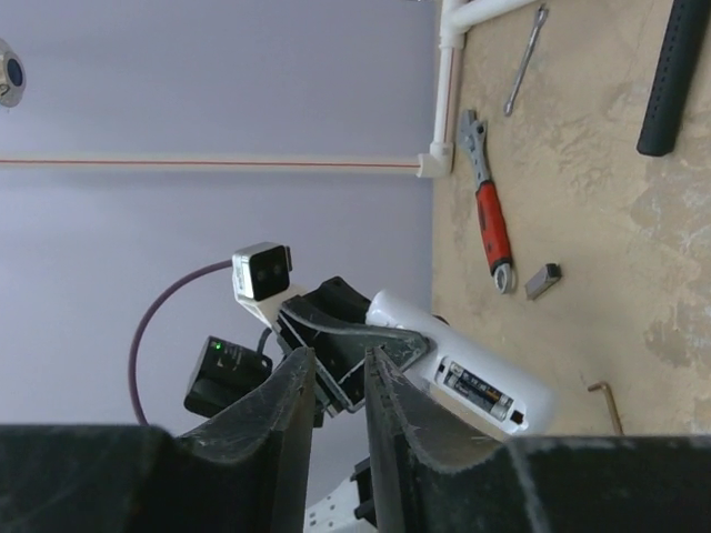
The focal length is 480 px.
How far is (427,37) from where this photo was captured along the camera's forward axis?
2.686 ft

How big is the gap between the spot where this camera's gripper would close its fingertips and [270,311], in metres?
0.259

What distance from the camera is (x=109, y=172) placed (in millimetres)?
774

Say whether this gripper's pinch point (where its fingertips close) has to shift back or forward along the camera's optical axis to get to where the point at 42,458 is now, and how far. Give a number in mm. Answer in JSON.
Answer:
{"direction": "back", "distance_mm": 116}

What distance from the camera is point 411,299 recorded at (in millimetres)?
831

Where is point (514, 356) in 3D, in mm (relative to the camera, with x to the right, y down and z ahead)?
(163, 93, 496)

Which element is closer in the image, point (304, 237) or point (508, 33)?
point (508, 33)

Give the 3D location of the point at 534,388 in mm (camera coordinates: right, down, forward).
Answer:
(111, 75, 299)

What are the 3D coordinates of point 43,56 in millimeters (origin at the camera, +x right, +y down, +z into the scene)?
(-502, -339, 760)

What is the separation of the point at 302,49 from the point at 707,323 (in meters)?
0.720

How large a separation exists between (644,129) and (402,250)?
54.5 cm

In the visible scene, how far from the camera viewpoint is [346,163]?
692 millimetres

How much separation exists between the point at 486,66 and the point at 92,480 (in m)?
0.627

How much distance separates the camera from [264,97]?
796 millimetres

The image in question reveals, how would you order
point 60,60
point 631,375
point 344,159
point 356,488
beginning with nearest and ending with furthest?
point 631,375, point 356,488, point 344,159, point 60,60

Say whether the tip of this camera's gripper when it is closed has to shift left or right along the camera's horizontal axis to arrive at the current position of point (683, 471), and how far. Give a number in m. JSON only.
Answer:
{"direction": "right", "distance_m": 0.028}

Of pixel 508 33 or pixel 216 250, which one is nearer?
pixel 508 33

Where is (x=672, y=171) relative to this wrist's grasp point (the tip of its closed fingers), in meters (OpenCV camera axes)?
(0.194, -0.085, 0.142)

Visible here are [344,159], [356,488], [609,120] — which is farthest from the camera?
[344,159]

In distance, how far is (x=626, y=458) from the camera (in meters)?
0.033

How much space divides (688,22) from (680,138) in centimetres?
6.1

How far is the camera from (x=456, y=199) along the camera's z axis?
2.262 ft

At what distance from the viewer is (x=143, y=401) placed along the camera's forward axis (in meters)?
0.791

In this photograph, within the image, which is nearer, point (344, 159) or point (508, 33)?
point (508, 33)

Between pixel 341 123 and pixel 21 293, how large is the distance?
595 mm

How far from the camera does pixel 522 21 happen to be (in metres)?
0.483

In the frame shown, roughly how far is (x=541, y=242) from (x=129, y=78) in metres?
0.692
